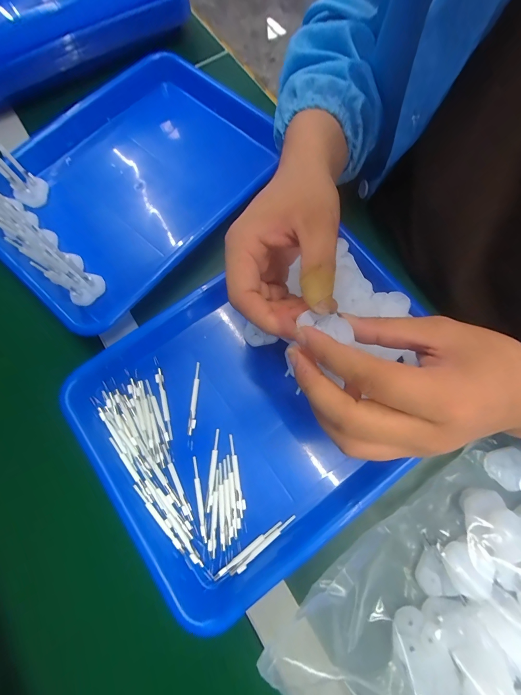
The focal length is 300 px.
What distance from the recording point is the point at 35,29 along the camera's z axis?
35.1 centimetres

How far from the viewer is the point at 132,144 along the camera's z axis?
0.389m

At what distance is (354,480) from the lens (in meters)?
0.273

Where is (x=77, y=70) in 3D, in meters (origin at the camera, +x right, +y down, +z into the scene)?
(-0.243, -0.368, 0.405)

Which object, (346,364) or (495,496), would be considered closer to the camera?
(346,364)

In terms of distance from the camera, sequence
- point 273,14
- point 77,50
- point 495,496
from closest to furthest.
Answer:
point 495,496
point 77,50
point 273,14

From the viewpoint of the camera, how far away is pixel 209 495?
0.271m

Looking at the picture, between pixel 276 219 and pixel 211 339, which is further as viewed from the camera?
pixel 211 339

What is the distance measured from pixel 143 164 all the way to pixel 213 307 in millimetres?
214

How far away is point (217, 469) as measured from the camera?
0.919ft

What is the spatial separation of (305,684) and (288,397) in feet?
0.634

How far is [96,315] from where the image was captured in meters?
0.324

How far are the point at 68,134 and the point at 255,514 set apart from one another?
48.6cm

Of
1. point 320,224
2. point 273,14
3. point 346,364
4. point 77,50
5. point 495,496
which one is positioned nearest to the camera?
point 346,364

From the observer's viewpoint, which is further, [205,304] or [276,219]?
[205,304]

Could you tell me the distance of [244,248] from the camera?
0.202m

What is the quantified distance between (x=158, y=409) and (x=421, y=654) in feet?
0.946

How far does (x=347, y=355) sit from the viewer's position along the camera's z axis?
0.162 metres

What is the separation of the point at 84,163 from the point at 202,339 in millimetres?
281

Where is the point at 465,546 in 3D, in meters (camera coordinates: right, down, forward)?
(0.163, 0.158, 0.241)

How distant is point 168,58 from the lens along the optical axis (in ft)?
1.327

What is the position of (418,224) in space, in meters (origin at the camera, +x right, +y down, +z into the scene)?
(0.154, -0.119, 0.296)

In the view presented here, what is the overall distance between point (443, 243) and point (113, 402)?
344 millimetres
